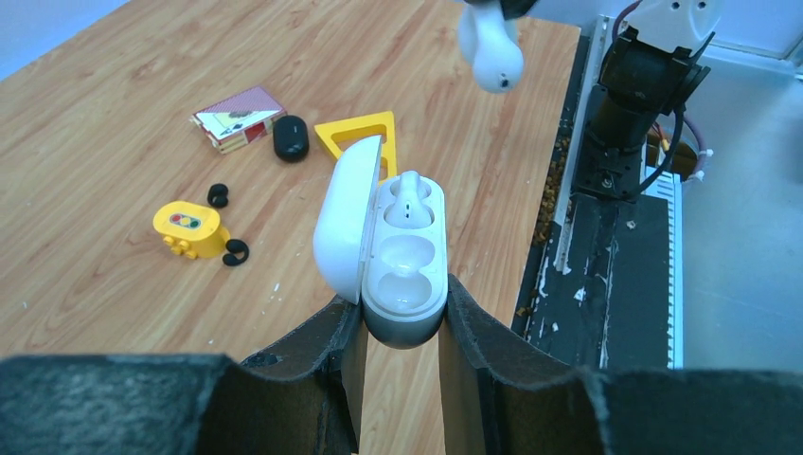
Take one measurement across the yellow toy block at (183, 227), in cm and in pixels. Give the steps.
Actual span: about 6.8 cm
Edge pixels: (153, 219), (227, 241)
Span in pixels = sqrt((227 - 153)^2 + (241 - 219)^2) = 77 px
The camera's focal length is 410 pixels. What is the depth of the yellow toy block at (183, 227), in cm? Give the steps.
Depth = focal length * actual span / span in pixels = 410 * 6.8 / 77 = 36.2 cm
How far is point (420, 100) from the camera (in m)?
0.539
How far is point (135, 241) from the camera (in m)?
0.400
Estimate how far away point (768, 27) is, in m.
0.605
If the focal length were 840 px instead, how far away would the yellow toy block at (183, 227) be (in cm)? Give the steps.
Depth = focal length * actual span / span in pixels = 840 * 6.8 / 77 = 74.2 cm
